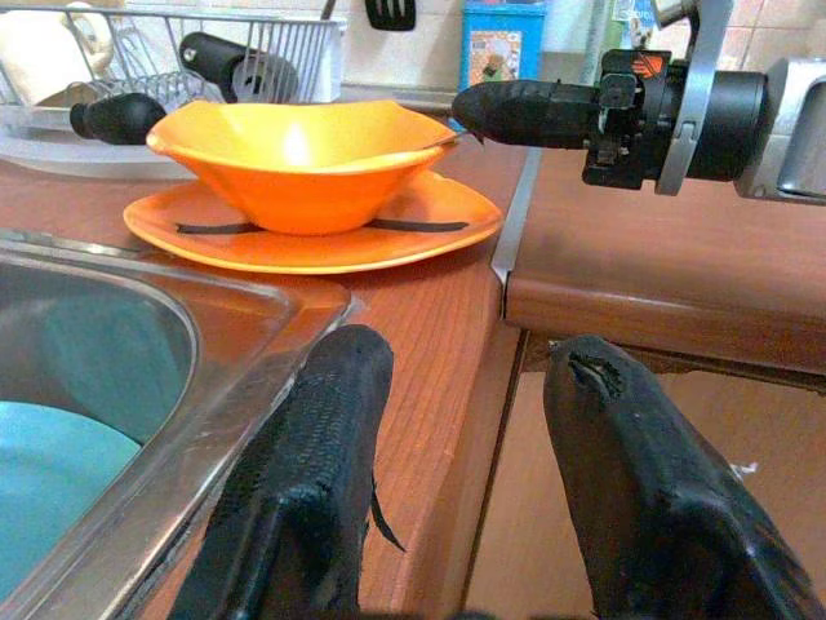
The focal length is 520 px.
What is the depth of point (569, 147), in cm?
25.0
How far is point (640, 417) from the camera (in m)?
0.071
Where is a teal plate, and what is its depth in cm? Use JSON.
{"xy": [61, 457], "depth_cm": 31.9}
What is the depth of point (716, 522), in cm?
5.8
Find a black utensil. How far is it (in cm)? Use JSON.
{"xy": [121, 119], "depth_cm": 41.5}
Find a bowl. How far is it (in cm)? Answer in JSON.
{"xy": [285, 184], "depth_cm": 27.0}
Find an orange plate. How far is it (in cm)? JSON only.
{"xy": [434, 199], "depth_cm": 38.8}
